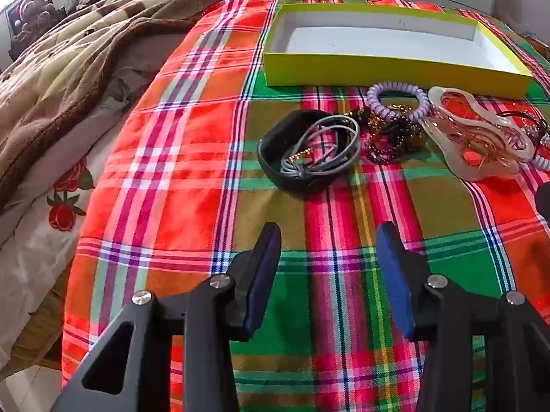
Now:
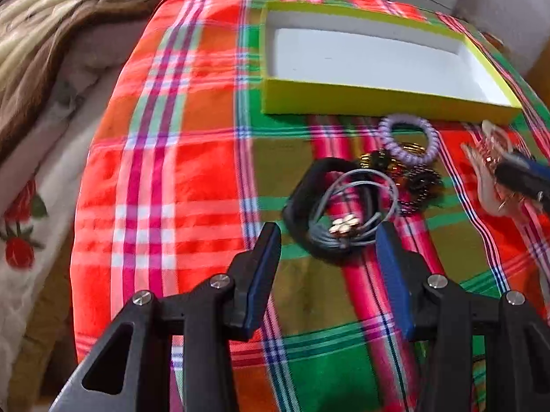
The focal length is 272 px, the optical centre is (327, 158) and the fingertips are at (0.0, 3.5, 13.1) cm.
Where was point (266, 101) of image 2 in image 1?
[266, 75]
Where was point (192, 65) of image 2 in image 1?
[218, 56]
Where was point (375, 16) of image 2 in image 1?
[387, 10]
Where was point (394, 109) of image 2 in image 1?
[387, 78]
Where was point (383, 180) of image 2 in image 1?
[351, 124]
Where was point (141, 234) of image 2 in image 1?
[150, 166]
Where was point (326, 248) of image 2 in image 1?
[288, 178]
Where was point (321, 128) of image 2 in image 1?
[314, 94]
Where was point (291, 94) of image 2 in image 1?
[285, 66]
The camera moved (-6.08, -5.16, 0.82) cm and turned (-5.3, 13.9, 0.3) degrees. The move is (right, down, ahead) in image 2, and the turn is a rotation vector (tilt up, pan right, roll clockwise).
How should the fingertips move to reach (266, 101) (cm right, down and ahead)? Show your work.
Match in image 1: (266, 75)
Lens distortion: small
Without the rotation = (266, 75) rotated by (5.3, -13.9, -0.3) degrees = (187, 38)
Parallax in x = 187 - 266 = -79 px
Pixels from centre = 187 - 327 = -140 px
Depth = (focal length * move right - pixels from centre * move ahead) / parallax = (272 * (-6.08) - (-140) * 0.82) / (-79) = (-1653.76 - (-114.8)) / (-79) = -1538.96 / (-79) = 19.5 cm
Right of the camera ~ -4.5 cm
Down from the camera ~ -4.2 cm
Offset = (right, down, depth) - fingertips = (-4.5, -4.2, 19.5) - (0.0, 3.5, 13.1) = (-4.5, -7.7, 6.4) cm
Between the fingers? no
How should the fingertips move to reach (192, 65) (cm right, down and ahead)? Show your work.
Match in image 1: (218, 56)
Lens distortion: significant, but it mostly cancels in the depth
Without the rotation = (218, 56) rotated by (5.3, -13.9, -0.3) degrees = (123, 9)
Parallax in x = 123 - 192 = -69 px
Pixels from centre = 123 - 327 = -204 px
Depth = (focal length * move right - pixels from centre * move ahead) / parallax = (272 * (-6.08) - (-204) * 0.82) / (-69) = (-1653.76 - (-167.28)) / (-69) = -1486.48 / (-69) = 21.5 cm
Right of the camera ~ -12.3 cm
Down from the camera ~ -8.5 cm
Offset = (right, down, depth) - fingertips = (-12.3, -8.5, 21.5) - (0.0, 3.5, 13.1) = (-12.3, -12.0, 8.4) cm
Between the fingers? no
